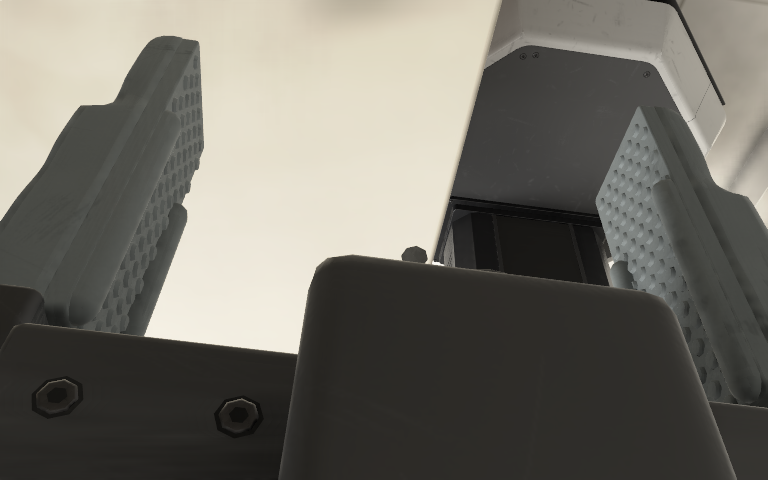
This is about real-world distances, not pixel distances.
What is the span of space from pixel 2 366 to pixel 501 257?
88.1cm

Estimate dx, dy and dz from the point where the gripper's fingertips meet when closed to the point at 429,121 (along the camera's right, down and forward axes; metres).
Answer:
(0.006, -0.008, 0.041)

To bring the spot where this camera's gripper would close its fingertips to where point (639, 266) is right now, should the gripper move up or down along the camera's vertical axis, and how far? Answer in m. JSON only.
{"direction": "down", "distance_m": 0.031}

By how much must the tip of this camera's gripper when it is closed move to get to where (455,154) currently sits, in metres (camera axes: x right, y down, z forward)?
(0.015, 0.000, 0.048)

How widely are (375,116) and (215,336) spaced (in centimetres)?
11.9

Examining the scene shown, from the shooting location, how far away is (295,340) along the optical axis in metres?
0.27

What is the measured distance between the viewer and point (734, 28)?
1.07 metres

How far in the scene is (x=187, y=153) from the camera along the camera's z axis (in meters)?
0.14

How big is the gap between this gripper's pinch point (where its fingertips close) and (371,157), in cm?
5.1

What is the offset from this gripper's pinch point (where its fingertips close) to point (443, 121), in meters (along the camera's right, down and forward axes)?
(0.010, -0.008, 0.041)

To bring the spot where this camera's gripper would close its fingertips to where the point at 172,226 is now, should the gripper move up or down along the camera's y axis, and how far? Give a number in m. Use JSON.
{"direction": "down", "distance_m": 0.023}

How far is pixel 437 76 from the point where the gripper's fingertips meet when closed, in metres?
0.04

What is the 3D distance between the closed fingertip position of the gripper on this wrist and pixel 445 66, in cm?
3.7

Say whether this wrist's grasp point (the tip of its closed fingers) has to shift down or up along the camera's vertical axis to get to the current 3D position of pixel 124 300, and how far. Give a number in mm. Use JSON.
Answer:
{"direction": "down", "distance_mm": 36}

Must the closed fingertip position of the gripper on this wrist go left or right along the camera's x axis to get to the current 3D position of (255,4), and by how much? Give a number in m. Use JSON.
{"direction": "left", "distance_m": 0.039}

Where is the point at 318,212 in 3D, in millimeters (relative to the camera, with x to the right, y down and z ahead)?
(-21, -9, 221)

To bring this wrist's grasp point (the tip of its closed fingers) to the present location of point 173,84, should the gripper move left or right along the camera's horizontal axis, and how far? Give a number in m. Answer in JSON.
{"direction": "left", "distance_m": 0.046}

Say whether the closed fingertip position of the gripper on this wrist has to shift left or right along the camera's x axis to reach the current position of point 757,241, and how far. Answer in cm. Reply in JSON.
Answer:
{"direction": "right", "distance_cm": 5.8}

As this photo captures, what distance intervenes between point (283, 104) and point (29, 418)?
0.14m

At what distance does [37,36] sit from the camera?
0.598 ft
